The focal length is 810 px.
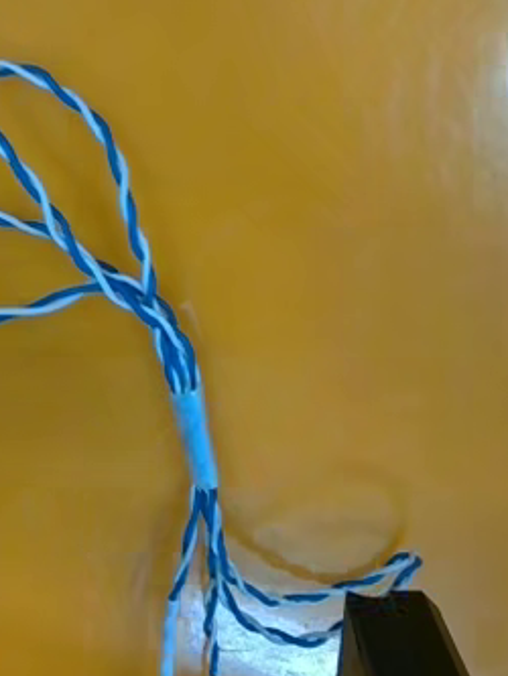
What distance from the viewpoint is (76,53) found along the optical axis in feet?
0.388

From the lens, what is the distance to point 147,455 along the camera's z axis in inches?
5.95

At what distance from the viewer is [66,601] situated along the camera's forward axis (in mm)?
163

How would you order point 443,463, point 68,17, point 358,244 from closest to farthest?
point 68,17, point 358,244, point 443,463

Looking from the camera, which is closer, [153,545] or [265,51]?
[265,51]

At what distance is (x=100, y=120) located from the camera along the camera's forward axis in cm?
12.2

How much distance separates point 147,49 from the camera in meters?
0.119

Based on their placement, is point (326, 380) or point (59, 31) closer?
point (59, 31)

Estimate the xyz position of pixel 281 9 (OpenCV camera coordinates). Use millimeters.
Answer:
(4, -51, 119)

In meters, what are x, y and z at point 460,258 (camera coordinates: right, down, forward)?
(0.035, -0.014, 0.141)

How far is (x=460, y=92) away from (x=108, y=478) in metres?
0.092

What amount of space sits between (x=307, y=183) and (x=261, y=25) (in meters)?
0.027

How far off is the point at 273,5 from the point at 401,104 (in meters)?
0.026

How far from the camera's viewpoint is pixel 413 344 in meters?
0.148

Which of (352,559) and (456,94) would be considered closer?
(456,94)

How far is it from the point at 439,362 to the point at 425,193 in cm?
3.2

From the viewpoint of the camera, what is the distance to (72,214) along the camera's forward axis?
0.129 m

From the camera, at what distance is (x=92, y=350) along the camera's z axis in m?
0.140

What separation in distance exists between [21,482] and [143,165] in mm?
65

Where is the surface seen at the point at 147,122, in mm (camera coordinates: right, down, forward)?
(-17, -34, 124)

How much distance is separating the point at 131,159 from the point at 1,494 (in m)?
0.069

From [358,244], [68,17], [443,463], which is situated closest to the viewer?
[68,17]

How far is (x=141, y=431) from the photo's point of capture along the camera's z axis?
149 millimetres
